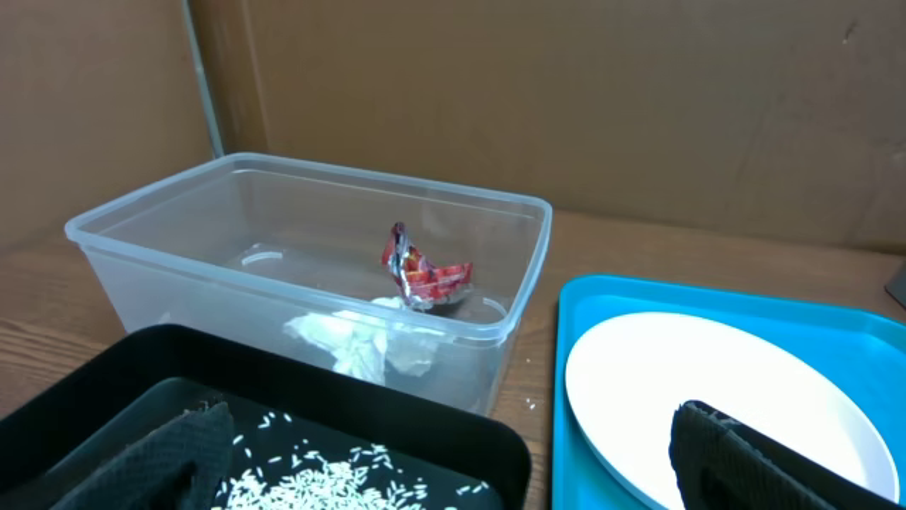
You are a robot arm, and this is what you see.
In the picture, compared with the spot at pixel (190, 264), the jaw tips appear lower.
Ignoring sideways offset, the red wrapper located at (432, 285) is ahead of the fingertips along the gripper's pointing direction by 9.0 in.
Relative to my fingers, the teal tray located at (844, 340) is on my right.
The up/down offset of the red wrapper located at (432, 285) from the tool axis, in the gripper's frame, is 3.9 in down.
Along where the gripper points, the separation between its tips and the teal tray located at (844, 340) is 9.8 in.
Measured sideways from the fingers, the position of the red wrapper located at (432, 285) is 0.6 in left.
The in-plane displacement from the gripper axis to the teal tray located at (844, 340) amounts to 13.2 in right and 6.5 in down.
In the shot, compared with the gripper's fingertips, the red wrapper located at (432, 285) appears higher.
